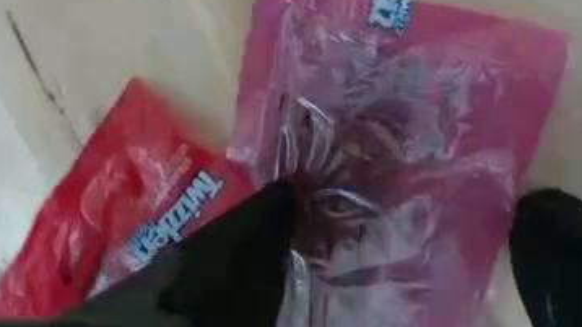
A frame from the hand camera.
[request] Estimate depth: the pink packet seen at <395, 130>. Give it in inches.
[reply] Approximately 3.7 inches.
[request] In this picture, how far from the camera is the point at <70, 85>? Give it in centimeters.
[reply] Estimated at 10.6 centimeters.
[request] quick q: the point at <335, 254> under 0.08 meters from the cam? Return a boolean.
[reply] false
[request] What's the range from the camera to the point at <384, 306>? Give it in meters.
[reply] Roughly 0.102 meters from the viewpoint.
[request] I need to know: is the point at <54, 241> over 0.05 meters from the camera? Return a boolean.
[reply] true
